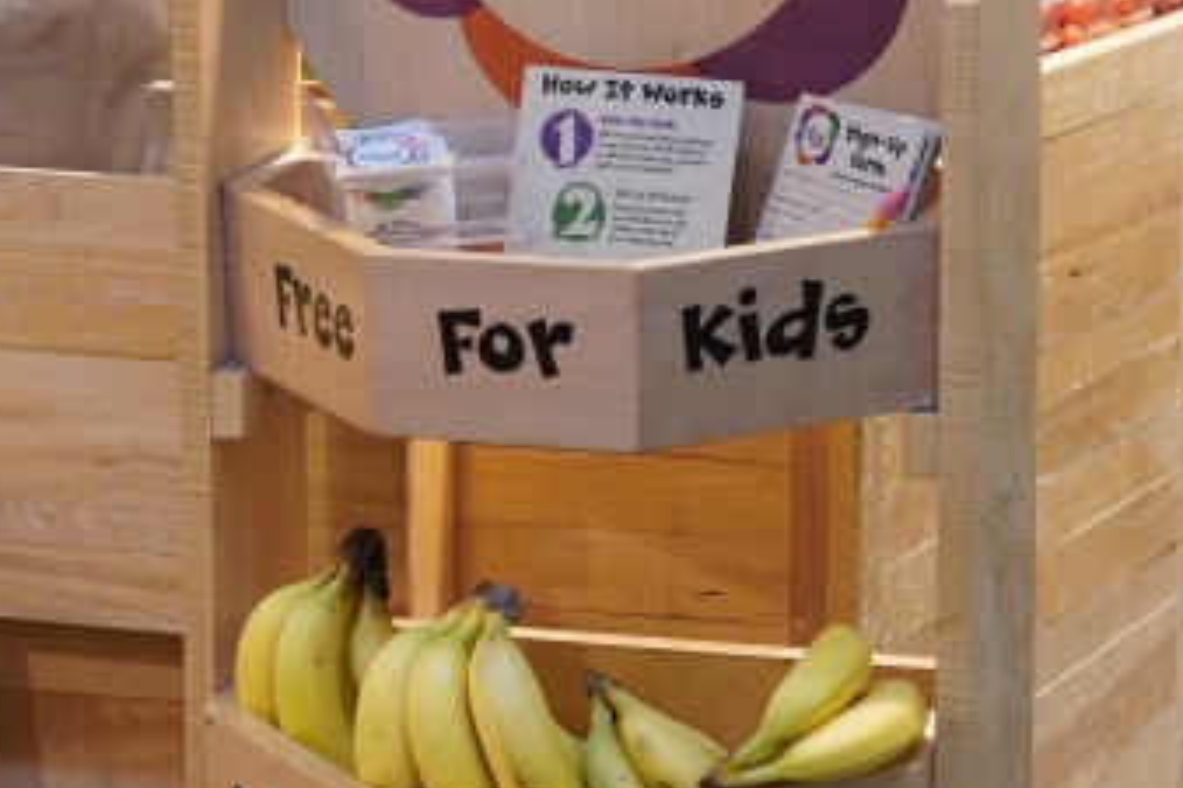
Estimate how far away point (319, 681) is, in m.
2.215
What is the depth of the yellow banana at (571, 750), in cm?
216.9
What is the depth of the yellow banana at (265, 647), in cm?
224.8
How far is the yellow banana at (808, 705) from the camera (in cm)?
215.6
